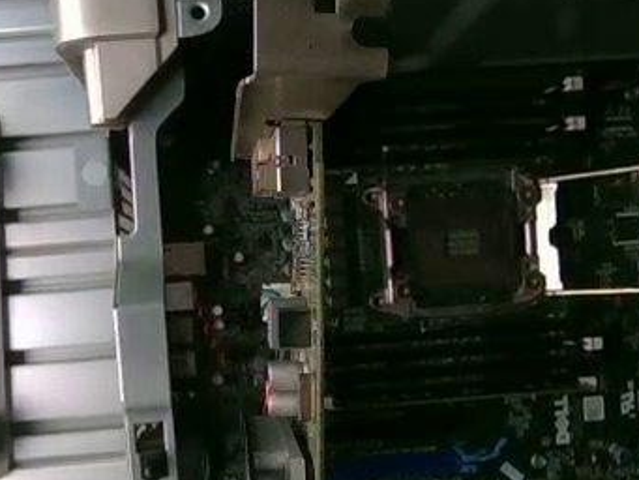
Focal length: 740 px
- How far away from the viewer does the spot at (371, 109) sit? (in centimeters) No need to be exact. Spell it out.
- Forty centimetres
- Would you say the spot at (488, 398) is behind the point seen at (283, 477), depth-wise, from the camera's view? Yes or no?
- Yes
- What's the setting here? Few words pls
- inside an opened Dell computer
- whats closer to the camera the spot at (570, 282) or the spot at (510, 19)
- The spot at (510, 19)
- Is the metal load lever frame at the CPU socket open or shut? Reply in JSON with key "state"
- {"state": "open"}
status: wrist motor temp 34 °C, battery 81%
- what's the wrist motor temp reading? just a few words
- 34 °C
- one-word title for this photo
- Electronics
